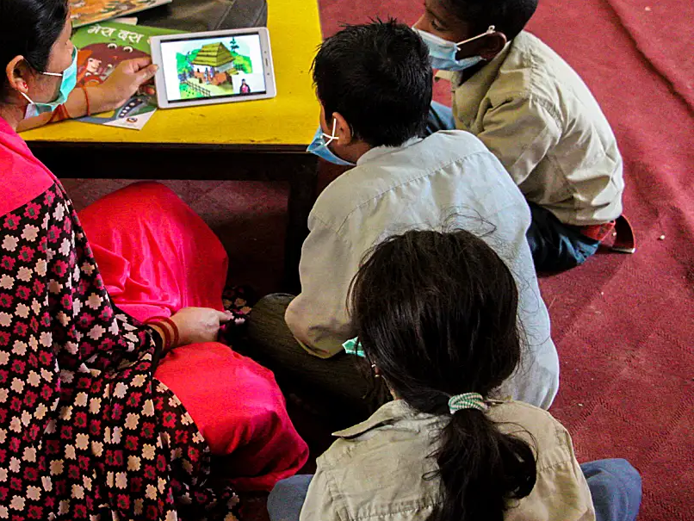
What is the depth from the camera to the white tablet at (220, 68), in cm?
182.0
